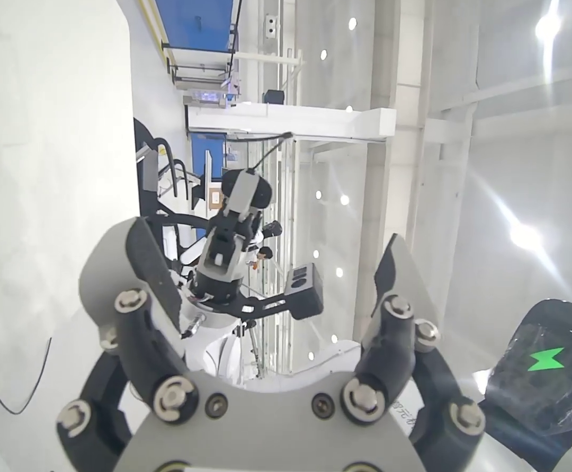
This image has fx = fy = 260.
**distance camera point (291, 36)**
487.7 centimeters

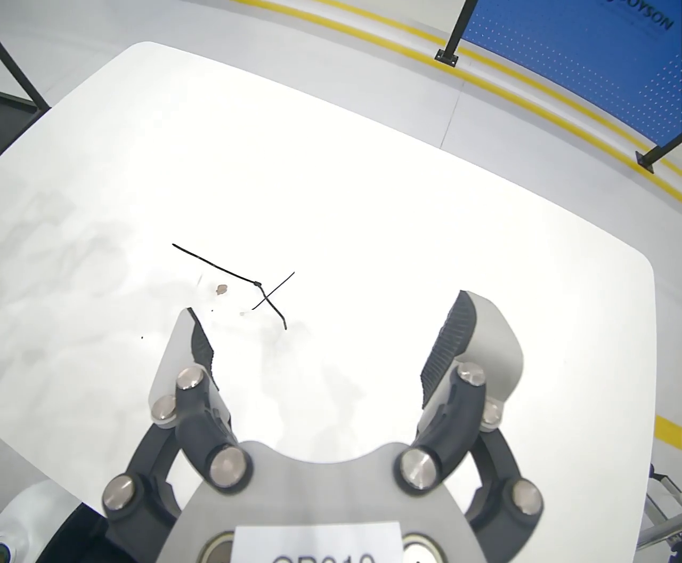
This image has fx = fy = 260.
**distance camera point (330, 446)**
25.3 centimeters

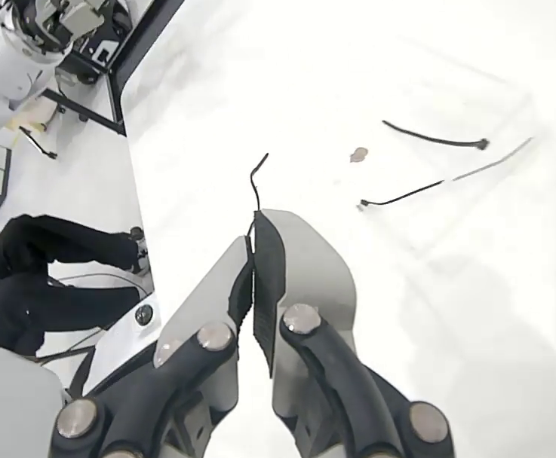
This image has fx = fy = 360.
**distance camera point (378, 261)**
23.6 centimeters

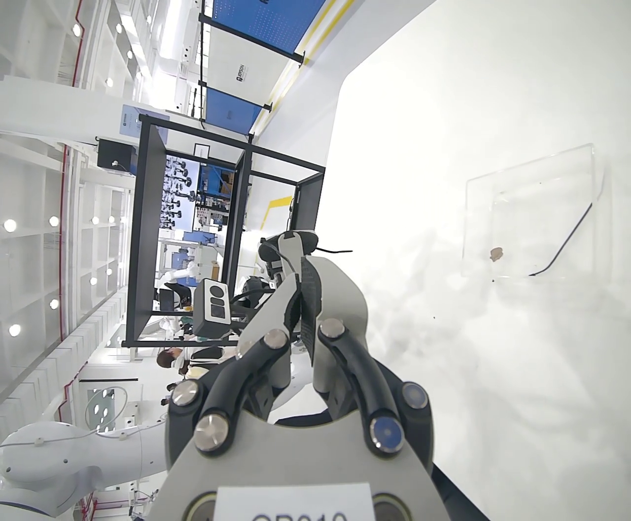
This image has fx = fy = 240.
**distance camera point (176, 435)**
6.1 centimeters

